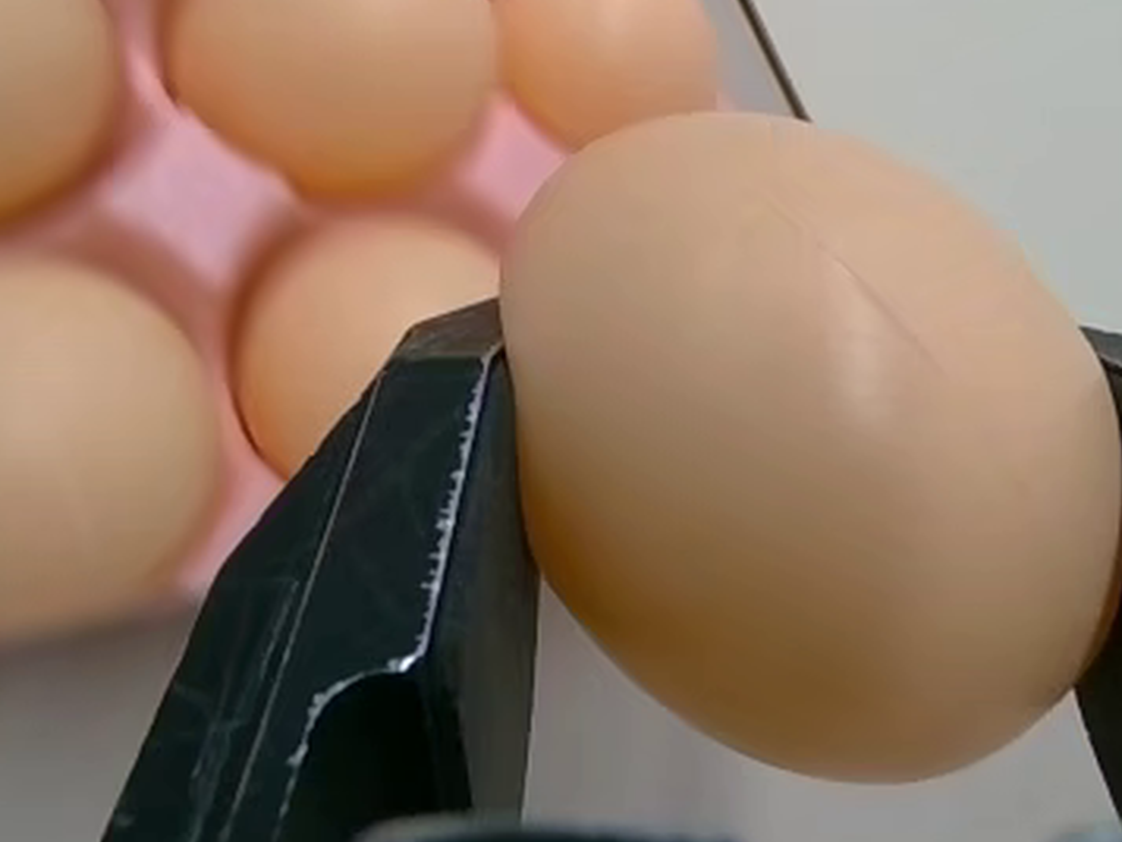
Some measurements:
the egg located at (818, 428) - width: 3.8 cm
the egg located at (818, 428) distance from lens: 7.4 cm
